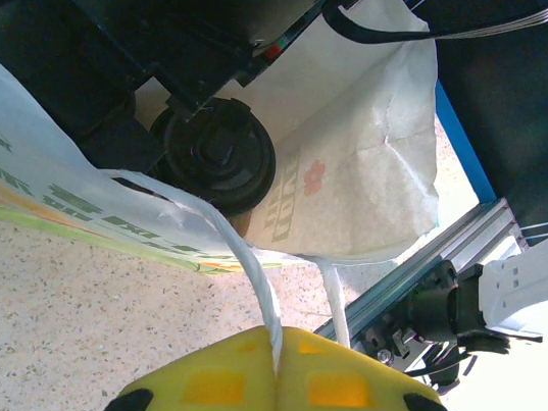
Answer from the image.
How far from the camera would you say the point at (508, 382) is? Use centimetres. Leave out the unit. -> 58.2
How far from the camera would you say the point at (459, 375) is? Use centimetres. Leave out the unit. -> 52.9
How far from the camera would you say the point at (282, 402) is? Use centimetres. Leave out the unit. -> 6.2
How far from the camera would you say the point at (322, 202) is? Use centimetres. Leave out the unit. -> 24.7
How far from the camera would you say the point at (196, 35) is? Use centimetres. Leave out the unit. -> 12.2
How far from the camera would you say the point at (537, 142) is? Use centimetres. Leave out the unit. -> 62.1
